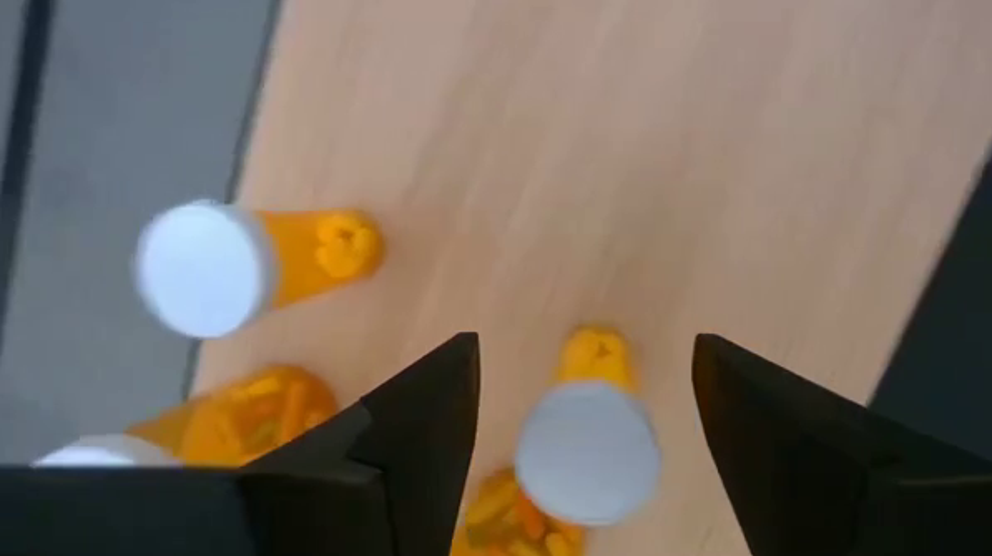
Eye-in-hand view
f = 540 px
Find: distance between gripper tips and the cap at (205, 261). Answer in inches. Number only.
3.0
